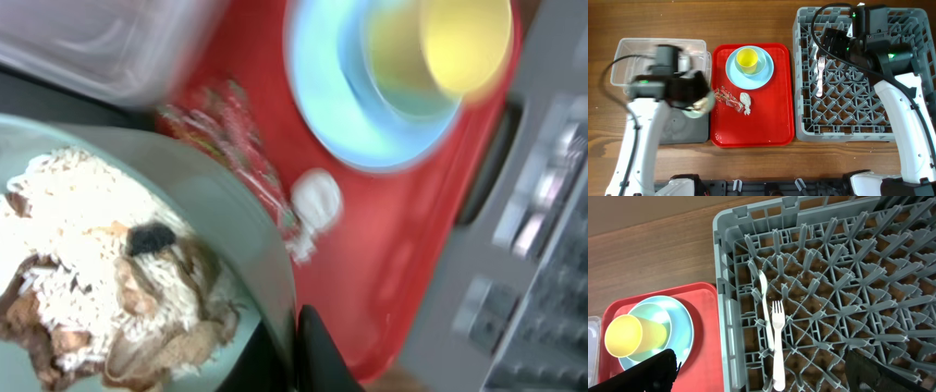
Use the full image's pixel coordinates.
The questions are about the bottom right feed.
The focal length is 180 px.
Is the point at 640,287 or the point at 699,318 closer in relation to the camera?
the point at 699,318

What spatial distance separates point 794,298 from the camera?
1.217 feet

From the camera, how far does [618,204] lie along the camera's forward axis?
1.403ft

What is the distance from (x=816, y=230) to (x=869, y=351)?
0.898ft

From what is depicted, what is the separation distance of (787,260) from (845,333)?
0.624 feet

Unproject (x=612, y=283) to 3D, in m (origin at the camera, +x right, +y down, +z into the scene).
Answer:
(-0.388, -0.026, 0.459)

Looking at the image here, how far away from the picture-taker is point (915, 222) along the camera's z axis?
359 mm

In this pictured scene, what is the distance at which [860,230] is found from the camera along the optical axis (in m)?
0.375

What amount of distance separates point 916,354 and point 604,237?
2.610 ft

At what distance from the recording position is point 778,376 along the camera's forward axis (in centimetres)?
30.7

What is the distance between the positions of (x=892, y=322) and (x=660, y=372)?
0.366 m

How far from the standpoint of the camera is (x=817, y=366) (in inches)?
13.13

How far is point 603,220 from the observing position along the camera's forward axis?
1.537 ft

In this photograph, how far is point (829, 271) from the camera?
0.371 m

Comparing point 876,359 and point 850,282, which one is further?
point 850,282

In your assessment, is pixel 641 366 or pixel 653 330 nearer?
pixel 641 366

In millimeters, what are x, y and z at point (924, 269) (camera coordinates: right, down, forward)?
(310, -45, 331)
